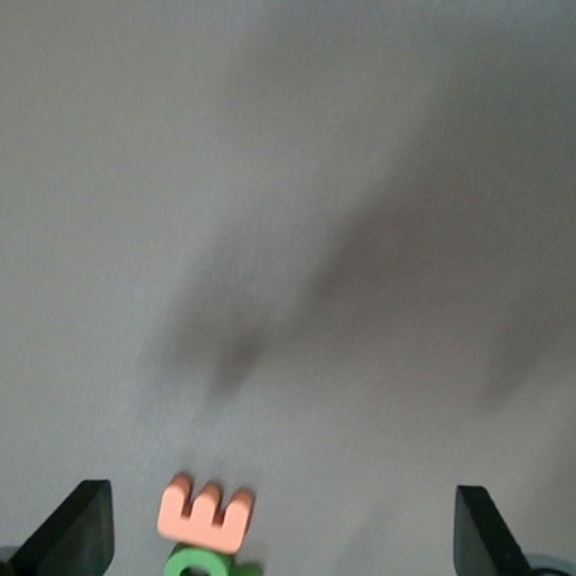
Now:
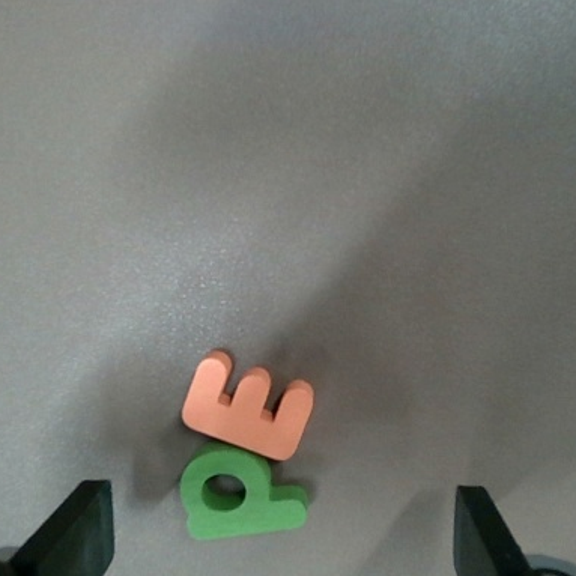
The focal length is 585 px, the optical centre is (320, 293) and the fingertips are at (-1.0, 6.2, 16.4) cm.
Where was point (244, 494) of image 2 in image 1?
out of view
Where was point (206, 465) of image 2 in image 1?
[179, 561]
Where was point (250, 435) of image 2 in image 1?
[207, 536]
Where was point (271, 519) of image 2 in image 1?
out of view
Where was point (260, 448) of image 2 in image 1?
[216, 545]
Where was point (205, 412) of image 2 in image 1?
[172, 525]
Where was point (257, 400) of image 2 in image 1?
[209, 512]
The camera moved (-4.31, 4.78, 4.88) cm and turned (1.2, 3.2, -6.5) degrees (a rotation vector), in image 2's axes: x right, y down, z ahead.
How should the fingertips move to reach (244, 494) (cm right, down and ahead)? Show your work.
Match in image 1: out of view, so can't triangulate
Depth by eye ~ 16.1 cm
Right of the camera = (x - centre x) * depth / focal length = (244 - 320) * 16.1 / 585 = -2.1 cm
Down from the camera = (y - centre y) * depth / focal length = (494 - 293) * 16.1 / 585 = 5.5 cm
From the fingertips = (right, down, depth) - fingertips = (-2.1, 5.5, 16.1) - (-1.0, 6.2, 16.4) = (-1.1, -0.7, -0.3) cm
If I closed now, would that point be between the fingertips? yes
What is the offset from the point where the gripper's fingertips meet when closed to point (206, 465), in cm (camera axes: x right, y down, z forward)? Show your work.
Match in image 1: (179, 561)
Lens distortion: small
With the camera's turn undone = (179, 561) rotated by (-1.2, -3.2, 6.5) degrees = (111, 560)
Shift in x = 111 - 206 = -95 px
Pixels from centre = 111 - 320 = -209 px
Depth = (focal length * move right - pixels from centre * move ahead) / shift = (585 * (-4.31) - (-209) * 4.88) / (-95) = (-2521.35 - (-1019.92)) / (-95) = -1501.43 / (-95) = 15.8 cm
Right of the camera = (x - centre x) * depth / focal length = (206 - 320) * 15.8 / 585 = -3.1 cm
Down from the camera = (y - centre y) * depth / focal length = (465 - 293) * 15.8 / 585 = 4.6 cm
From the fingertips = (right, down, depth) - fingertips = (-3.1, 4.6, 15.8) - (-1.0, 6.2, 16.4) = (-2.1, -1.6, -0.6) cm
If I closed now, would that point be between the fingertips? maybe
